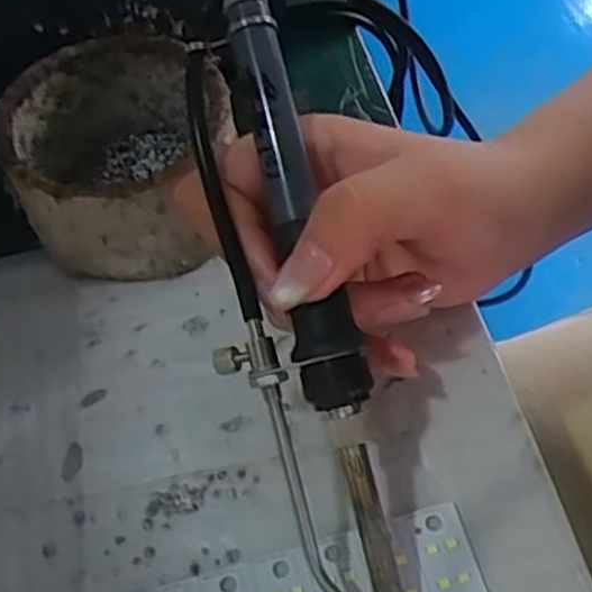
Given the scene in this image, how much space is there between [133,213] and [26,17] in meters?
0.102

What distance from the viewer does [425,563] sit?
229 millimetres

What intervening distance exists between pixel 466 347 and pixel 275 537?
0.306 feet

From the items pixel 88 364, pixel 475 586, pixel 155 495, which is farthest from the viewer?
pixel 88 364

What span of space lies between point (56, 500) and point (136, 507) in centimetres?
2.6

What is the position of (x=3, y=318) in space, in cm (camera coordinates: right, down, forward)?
(-10.6, 0.8, 28.9)

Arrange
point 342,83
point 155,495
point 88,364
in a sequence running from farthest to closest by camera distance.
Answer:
point 342,83 > point 88,364 > point 155,495

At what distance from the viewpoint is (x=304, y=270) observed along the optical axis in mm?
205

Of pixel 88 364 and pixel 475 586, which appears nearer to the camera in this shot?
pixel 475 586

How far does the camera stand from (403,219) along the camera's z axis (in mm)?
203

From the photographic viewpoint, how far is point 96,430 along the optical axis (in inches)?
10.25

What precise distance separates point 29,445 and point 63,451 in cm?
1.2

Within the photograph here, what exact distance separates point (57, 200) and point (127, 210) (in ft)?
0.074

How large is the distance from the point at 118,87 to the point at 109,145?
0.082ft

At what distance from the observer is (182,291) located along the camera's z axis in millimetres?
291

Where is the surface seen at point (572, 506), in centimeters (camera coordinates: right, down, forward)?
(13.9, 10.6, 38.4)

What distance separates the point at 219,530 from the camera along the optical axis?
0.241 m

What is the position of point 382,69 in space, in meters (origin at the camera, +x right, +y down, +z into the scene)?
(0.044, -0.114, 0.392)

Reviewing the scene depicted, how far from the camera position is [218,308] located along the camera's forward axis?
28.5 centimetres

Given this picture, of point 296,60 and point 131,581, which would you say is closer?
point 131,581

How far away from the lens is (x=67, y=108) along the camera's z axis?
0.313m

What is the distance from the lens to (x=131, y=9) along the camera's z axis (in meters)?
0.312

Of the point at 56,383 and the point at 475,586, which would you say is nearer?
the point at 475,586
